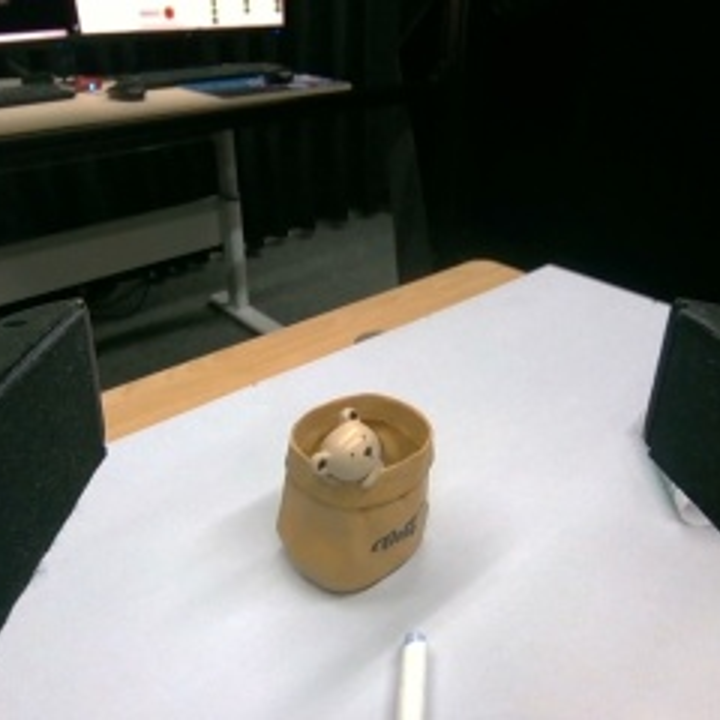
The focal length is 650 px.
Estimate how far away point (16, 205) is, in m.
1.985
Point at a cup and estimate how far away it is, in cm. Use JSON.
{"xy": [358, 493], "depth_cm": 31.4}
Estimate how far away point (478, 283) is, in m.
0.746
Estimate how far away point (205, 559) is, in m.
0.372
